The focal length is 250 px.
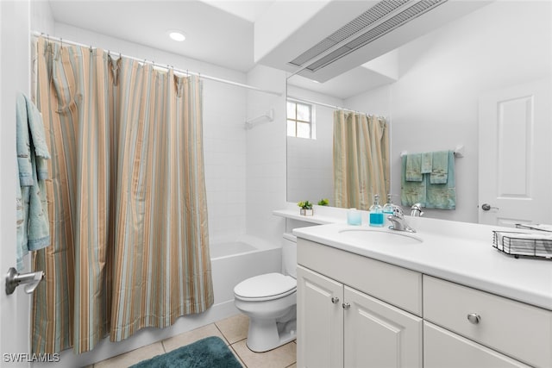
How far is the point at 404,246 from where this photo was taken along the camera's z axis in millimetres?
996

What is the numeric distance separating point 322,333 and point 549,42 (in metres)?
1.49

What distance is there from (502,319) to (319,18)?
149 centimetres

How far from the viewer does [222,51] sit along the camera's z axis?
2.45 metres

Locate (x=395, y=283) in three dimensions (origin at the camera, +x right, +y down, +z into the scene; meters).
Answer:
(0.42, 0.35, 0.88)

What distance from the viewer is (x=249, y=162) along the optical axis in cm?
296

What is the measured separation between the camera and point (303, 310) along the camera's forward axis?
4.22ft

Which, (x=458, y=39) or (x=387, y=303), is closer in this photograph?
(x=387, y=303)

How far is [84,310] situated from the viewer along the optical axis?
146 centimetres

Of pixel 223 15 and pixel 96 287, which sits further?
pixel 223 15

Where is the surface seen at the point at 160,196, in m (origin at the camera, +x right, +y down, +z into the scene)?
(-0.86, 0.10, 1.85)

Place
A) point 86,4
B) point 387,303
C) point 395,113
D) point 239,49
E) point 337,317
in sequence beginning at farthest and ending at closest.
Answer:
point 239,49 > point 86,4 > point 395,113 > point 337,317 > point 387,303

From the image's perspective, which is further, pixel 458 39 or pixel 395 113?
pixel 395 113

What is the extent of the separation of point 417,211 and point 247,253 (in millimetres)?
1403

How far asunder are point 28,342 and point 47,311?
1.04 feet

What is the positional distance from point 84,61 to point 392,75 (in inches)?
74.1

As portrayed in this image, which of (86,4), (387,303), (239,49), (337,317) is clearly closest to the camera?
(387,303)

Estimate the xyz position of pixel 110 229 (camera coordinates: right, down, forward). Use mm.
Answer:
(-1126, 312, 1690)

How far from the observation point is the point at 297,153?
220 centimetres

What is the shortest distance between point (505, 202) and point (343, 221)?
824mm

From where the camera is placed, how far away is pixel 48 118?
4.74 feet

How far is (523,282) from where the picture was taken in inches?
24.9

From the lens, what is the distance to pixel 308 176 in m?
2.10
